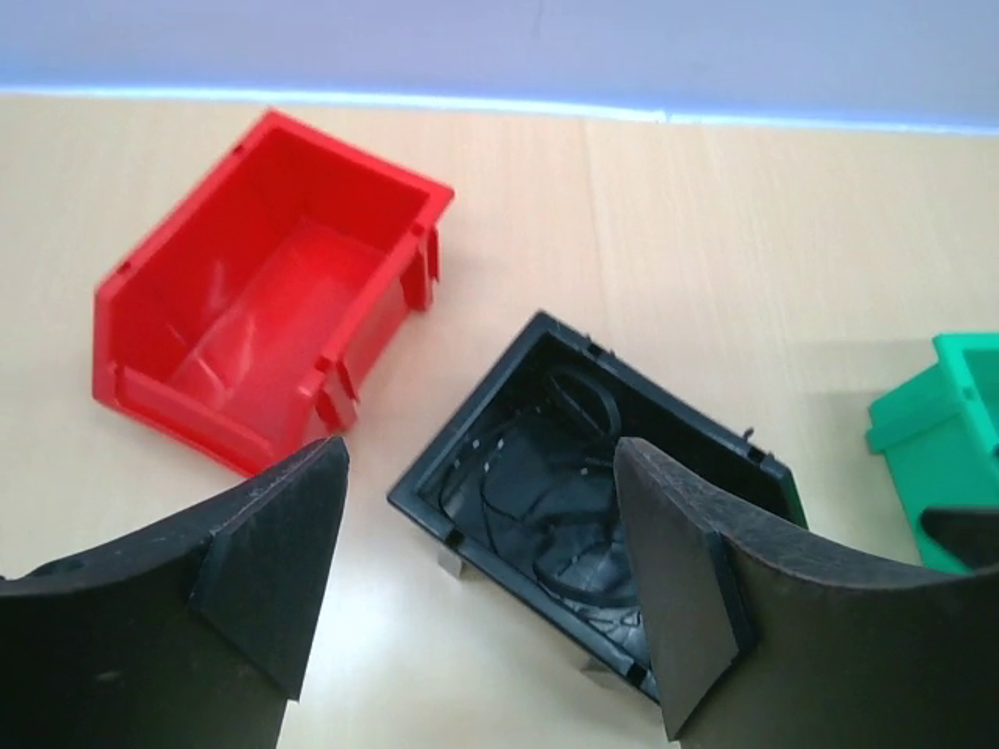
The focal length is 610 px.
Is the red plastic bin at (244, 323) within a 50cm straight-line reach from the fingertips of the gripper? Return a boolean.
True

What horizontal direction, left or right, takes the green bin at (934, 428) to the red plastic bin at (244, 323) in this picture?
left

Does a forward translation of 18cm leave the gripper's fingertips short of the point level with the green bin at (934, 428)? Return a boolean.
False

